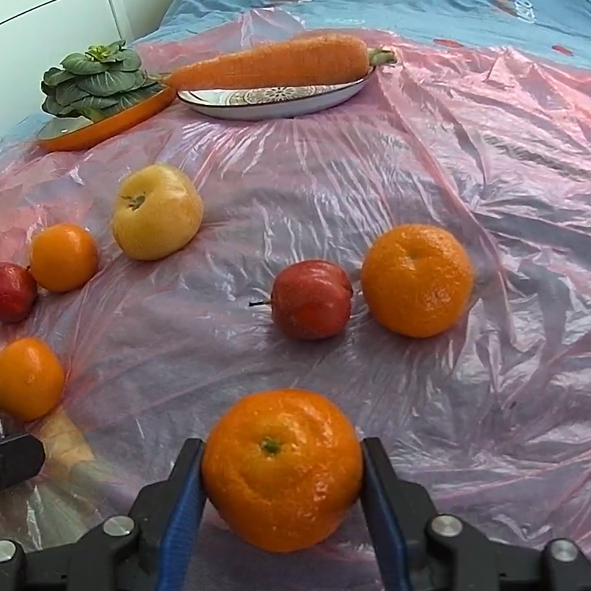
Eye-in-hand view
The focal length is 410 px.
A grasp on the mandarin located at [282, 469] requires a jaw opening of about 42 millimeters.
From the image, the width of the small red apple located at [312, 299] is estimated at 31 millimeters.
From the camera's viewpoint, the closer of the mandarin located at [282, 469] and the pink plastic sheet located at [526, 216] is the mandarin.
